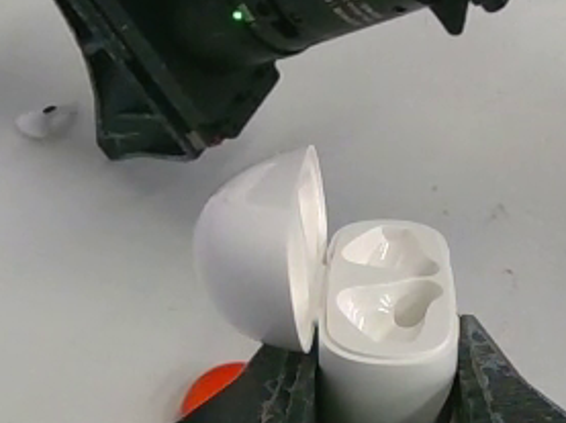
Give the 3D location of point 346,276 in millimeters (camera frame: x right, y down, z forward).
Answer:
(10, 10, 126)

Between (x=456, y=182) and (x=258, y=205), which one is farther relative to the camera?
(x=456, y=182)

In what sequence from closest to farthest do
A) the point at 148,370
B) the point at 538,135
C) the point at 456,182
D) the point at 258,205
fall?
the point at 258,205 < the point at 148,370 < the point at 456,182 < the point at 538,135

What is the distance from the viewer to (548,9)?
559 mm

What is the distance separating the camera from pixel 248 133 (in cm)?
44.7

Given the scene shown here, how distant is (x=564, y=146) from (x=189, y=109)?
0.841 ft

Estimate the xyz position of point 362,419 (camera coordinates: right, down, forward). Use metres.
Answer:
(0.012, 0.030, 0.115)

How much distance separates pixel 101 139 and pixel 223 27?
0.123 metres

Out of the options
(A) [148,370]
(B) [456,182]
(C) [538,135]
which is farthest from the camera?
(C) [538,135]

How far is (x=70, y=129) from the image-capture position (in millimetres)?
431

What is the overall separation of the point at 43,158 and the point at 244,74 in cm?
12.7

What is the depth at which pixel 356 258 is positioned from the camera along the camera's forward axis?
5.19 inches

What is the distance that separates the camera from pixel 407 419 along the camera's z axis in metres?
0.114

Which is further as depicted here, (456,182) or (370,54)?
(370,54)

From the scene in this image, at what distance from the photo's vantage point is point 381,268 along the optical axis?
5.08 inches

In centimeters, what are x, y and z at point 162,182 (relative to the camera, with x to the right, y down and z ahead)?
(-6.0, -1.4, 41.9)

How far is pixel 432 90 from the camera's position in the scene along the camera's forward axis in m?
0.490

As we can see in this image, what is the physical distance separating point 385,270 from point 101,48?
0.817 feet

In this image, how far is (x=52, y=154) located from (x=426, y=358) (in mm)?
342

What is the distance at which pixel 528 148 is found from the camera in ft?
1.550

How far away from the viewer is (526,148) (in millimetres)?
472

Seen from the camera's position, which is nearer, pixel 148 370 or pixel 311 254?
pixel 311 254

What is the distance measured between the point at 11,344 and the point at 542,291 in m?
0.258
